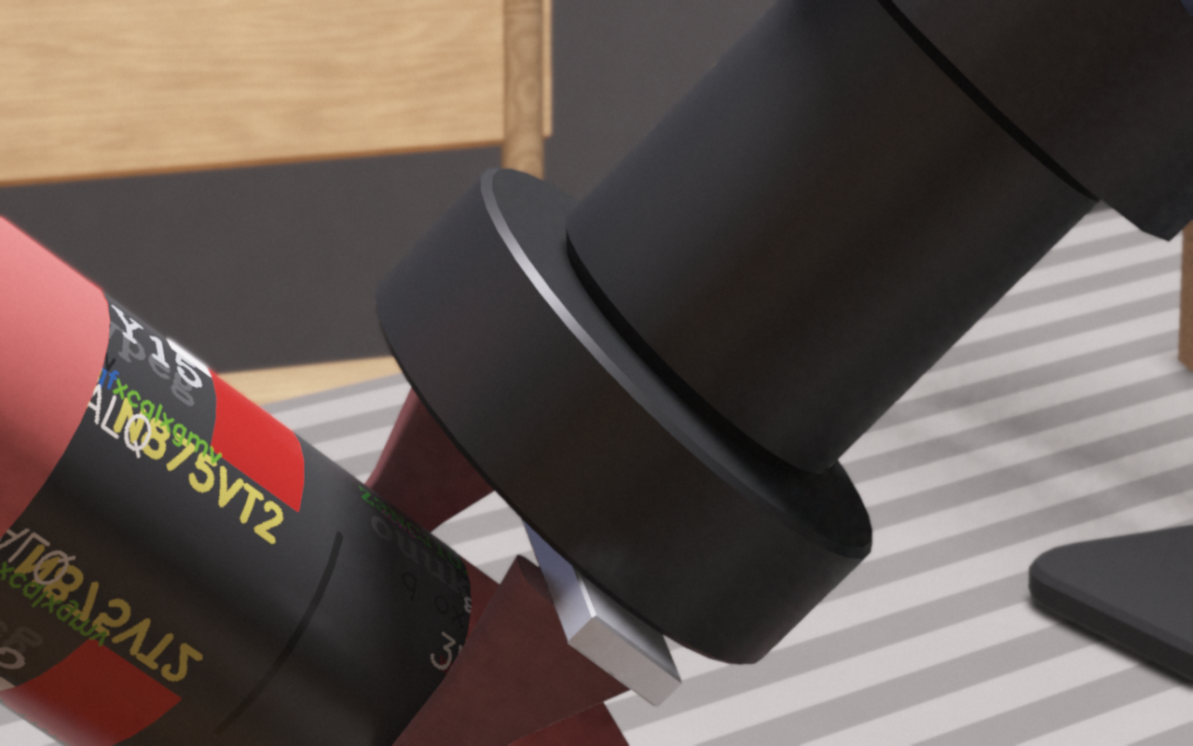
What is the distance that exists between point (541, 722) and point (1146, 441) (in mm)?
712

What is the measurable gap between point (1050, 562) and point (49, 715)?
0.559m

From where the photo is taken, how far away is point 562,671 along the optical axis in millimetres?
614

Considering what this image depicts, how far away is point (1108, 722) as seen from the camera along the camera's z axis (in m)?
1.044

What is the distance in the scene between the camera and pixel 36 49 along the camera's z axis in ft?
8.439

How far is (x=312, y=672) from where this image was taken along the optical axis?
61.8 cm

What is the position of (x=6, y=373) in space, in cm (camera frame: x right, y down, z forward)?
(-8.5, 0.0, 59.0)

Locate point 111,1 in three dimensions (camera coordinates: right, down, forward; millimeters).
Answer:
(-305, -233, 2585)

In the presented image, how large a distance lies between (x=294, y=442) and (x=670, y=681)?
73 mm

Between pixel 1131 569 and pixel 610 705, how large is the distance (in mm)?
165

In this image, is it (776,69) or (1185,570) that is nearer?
(776,69)

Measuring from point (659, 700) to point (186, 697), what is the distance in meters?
0.071

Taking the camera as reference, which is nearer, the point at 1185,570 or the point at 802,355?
the point at 802,355

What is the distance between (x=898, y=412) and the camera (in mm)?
1342

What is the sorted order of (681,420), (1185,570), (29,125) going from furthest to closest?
(29,125) > (1185,570) > (681,420)

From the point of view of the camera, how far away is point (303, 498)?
2.040ft

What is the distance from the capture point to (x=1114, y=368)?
1399 mm

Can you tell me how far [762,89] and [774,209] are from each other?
1.9cm

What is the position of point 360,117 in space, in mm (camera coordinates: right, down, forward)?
(-153, -166, 2671)

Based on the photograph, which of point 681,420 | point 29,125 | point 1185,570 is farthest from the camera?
point 29,125

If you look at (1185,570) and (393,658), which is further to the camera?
(1185,570)

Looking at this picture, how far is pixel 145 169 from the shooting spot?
103.15 inches

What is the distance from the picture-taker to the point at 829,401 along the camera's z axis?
0.615m
